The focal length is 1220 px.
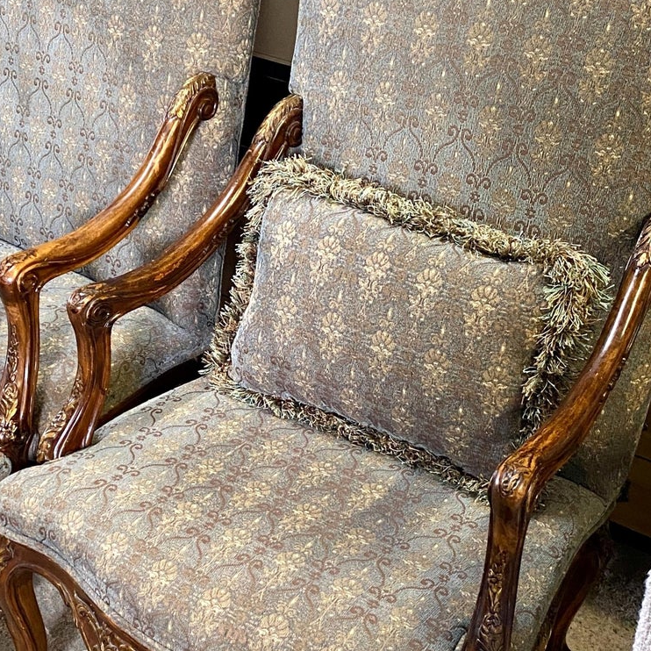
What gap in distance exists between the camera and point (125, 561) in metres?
1.35

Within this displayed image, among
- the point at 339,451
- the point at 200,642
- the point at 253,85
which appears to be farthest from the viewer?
the point at 253,85

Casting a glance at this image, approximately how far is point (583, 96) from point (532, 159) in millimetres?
90

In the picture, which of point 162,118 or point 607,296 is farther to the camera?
point 162,118

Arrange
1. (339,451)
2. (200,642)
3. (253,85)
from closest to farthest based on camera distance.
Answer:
(200,642) < (339,451) < (253,85)

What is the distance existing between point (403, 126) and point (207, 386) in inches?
17.4

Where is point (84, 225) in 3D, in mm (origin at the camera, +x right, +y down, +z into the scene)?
(-330, -137, 1668)

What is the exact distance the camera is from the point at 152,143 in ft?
5.80

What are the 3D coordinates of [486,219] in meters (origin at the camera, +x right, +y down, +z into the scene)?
(0.19, -0.13, 1.51)

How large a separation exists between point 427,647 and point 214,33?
2.94 ft

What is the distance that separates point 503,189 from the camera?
1.50 meters

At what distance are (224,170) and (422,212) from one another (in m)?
0.35

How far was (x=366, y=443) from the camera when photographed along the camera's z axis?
1.58 metres

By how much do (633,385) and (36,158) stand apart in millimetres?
982

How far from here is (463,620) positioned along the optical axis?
1.30 m

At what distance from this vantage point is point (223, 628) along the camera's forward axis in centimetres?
129

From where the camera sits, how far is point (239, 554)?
1.35 metres

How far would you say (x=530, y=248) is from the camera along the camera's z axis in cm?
147

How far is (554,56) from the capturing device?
4.70 feet

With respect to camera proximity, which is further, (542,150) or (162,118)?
(162,118)

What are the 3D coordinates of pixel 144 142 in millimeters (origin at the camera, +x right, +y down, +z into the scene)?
(-265, -267, 1792)

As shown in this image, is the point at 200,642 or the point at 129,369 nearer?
the point at 200,642

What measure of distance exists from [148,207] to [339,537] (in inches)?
23.0
